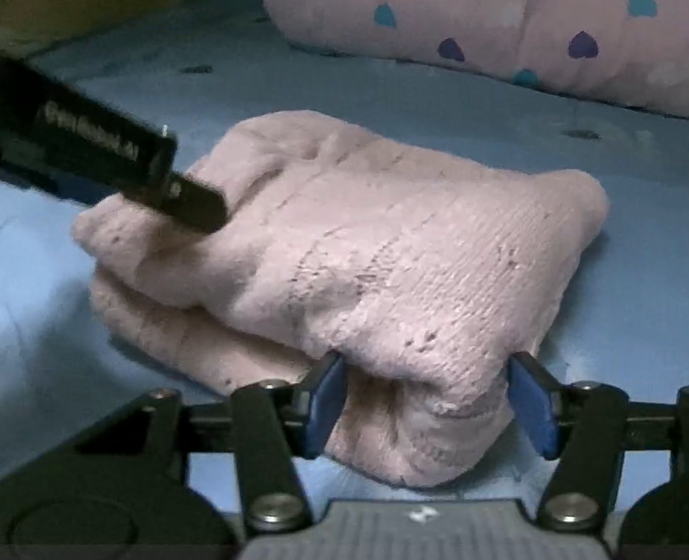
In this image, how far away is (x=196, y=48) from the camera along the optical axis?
0.96m

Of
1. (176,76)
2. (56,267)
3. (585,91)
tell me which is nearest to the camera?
(56,267)

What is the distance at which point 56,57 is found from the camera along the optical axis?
89.8 centimetres

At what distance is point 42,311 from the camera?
0.26 meters

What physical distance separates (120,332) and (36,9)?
1054mm

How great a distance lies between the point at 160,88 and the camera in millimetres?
682

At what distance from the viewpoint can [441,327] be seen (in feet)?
0.44

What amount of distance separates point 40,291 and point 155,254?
0.14m

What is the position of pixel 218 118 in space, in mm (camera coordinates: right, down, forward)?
(-148, -180, 544)

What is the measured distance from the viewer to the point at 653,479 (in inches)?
5.89

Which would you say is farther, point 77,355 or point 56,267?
point 56,267

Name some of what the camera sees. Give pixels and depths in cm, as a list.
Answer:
- pink heart-print duvet roll (526, 1): 60.7 cm

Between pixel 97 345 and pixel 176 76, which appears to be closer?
pixel 97 345

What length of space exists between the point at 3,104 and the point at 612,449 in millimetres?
178

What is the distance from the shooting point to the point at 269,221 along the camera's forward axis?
19.1cm

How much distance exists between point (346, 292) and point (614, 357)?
0.490 feet

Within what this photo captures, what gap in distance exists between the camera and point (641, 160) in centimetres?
46.3

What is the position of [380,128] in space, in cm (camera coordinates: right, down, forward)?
(3.5, -15.7, 50.8)
